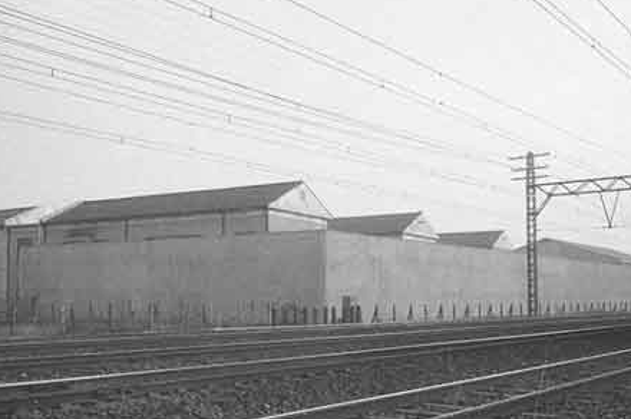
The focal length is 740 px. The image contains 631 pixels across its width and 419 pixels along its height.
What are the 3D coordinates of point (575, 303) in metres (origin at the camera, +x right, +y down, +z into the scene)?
(21.62, 7.93, 63.38)

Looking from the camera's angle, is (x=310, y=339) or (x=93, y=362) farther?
(x=310, y=339)

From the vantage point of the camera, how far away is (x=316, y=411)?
788 cm

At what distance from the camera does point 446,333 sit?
24.0 meters

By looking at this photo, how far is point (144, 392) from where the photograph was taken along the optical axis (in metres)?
9.78

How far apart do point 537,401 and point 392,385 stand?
255cm

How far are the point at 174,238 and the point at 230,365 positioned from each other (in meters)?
28.8

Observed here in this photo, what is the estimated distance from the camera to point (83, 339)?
19839mm

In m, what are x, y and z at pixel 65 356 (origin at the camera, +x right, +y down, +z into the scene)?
(-4.79, 2.81, 13.71)

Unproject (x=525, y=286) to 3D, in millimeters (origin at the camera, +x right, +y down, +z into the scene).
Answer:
(15294, 5689, 55370)

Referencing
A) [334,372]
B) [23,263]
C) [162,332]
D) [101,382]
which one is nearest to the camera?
[101,382]

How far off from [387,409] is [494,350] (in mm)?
8798

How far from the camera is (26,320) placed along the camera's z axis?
126ft

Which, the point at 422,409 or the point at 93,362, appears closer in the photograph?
the point at 422,409

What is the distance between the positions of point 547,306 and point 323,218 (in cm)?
1866

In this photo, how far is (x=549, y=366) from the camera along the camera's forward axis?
12.2 m

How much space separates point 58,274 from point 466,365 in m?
34.7

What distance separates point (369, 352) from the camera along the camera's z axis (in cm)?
1432

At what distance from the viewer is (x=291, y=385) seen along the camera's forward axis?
11.0 metres

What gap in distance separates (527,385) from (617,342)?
10452 millimetres

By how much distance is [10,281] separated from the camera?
46330 millimetres

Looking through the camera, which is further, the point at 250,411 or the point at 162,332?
the point at 162,332

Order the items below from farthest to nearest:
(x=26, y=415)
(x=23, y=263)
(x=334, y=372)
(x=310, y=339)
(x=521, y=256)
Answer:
(x=521, y=256), (x=23, y=263), (x=310, y=339), (x=334, y=372), (x=26, y=415)
